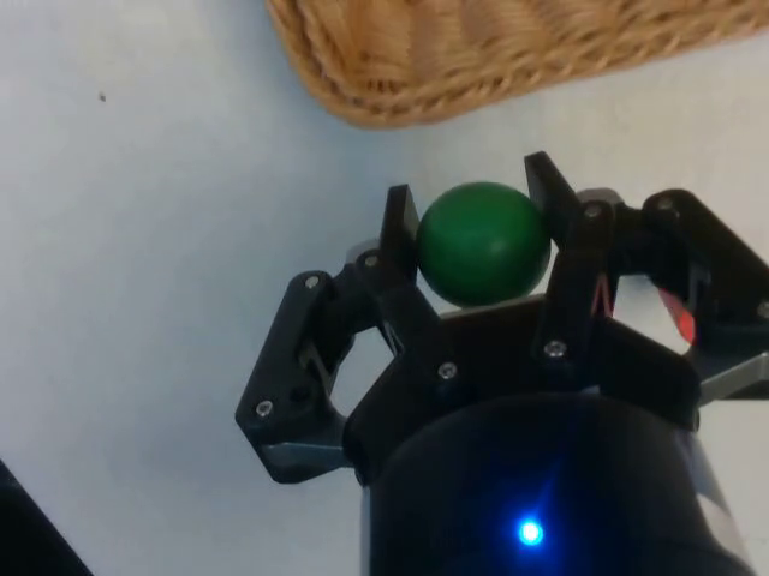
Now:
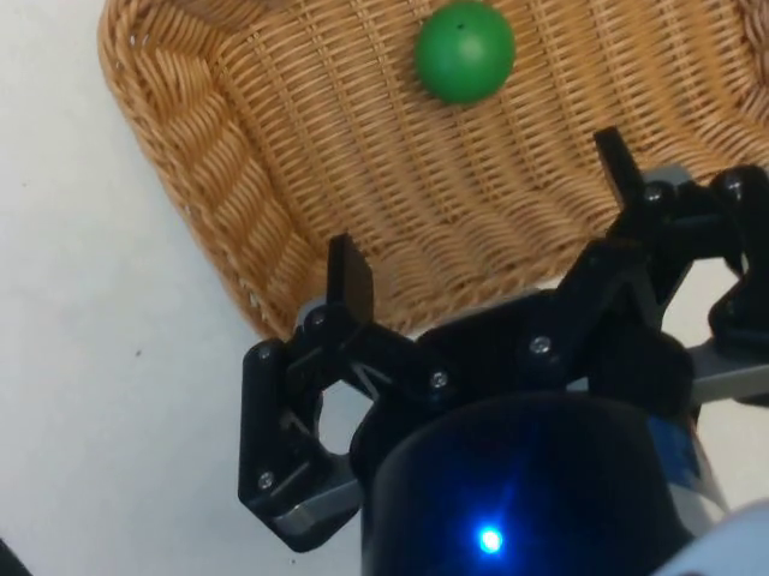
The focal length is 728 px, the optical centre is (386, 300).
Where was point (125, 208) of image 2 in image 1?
out of view
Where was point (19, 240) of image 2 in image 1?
out of view
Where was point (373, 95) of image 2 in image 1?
out of view
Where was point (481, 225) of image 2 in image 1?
out of view
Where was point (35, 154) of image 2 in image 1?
out of view
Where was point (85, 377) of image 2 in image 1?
[30, 117]
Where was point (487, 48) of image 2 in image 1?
out of view
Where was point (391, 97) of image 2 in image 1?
out of view
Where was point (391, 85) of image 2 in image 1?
out of view
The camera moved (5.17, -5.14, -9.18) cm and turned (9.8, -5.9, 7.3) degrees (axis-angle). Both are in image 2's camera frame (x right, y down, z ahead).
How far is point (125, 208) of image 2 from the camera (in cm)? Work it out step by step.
Match in image 1: out of view, so can't triangulate
Estimated depth ≈ 40.2 cm
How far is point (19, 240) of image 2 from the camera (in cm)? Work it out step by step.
Match in image 1: out of view, so can't triangulate
Estimated depth ≈ 41.1 cm
